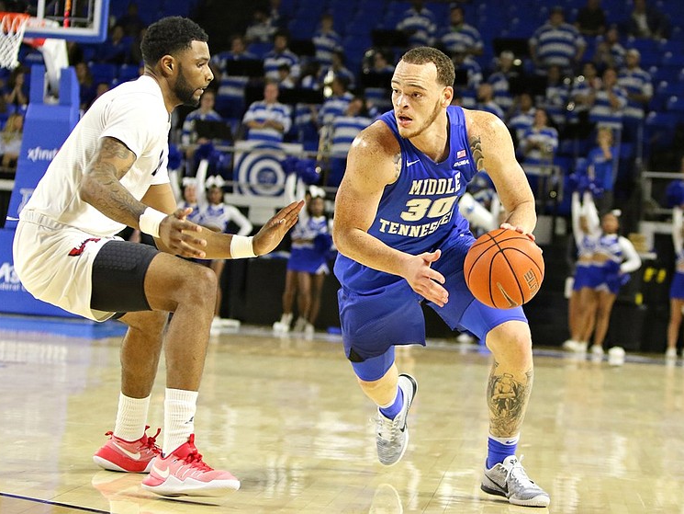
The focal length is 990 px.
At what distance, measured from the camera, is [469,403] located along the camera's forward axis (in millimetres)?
6934

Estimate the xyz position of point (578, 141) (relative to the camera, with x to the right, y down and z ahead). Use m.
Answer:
(3.54, -1.73, 14.86)

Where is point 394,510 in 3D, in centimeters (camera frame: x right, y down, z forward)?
(19, 94, 370)

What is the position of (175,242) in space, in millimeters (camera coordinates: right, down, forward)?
(-551, -49, 3284)

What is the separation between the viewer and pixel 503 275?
12.5ft

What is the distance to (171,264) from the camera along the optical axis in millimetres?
3649

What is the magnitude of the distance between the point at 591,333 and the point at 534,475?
892 centimetres

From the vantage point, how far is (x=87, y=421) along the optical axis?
515 cm

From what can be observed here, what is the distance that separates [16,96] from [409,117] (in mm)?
12593

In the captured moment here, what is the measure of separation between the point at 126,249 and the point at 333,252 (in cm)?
961

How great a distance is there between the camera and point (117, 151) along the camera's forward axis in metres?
3.60

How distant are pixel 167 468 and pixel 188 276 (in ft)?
2.30

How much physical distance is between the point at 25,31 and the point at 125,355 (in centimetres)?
668

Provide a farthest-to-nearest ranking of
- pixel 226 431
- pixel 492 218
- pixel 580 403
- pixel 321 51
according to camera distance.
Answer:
1. pixel 321 51
2. pixel 492 218
3. pixel 580 403
4. pixel 226 431

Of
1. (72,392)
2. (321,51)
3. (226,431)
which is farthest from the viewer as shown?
(321,51)

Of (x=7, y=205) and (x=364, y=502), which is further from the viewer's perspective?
(x=7, y=205)

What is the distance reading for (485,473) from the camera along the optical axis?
13.4 feet

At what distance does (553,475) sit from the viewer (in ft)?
14.9

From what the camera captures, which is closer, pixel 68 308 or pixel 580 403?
pixel 68 308

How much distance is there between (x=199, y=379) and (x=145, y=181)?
887mm

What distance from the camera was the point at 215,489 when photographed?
3.54m

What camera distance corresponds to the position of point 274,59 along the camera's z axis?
1635 cm

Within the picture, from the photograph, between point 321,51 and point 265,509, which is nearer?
point 265,509
